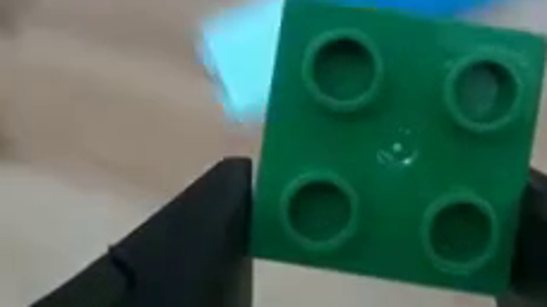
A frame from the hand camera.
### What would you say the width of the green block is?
3.0cm

